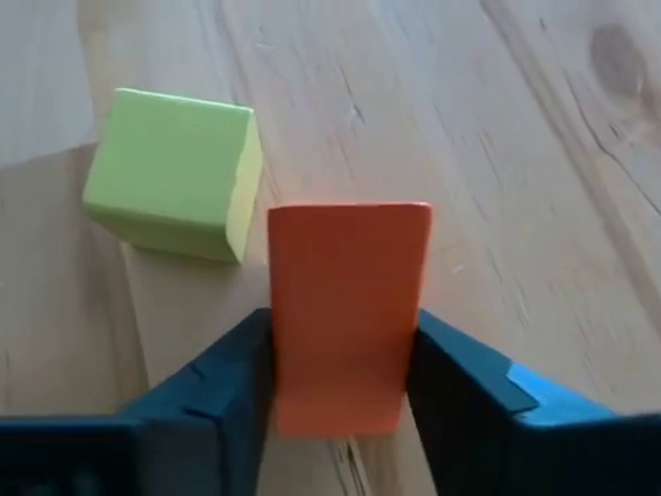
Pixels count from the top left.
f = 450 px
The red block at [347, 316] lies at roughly 90 millimeters from the camera.
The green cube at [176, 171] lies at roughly 87 millimeters from the camera.
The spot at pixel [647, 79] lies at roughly 142 millimeters from the camera.
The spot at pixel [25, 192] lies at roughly 115 millimeters from the camera.
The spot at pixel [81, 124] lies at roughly 122 millimeters from the camera.
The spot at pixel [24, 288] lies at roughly 109 millimeters from the camera.
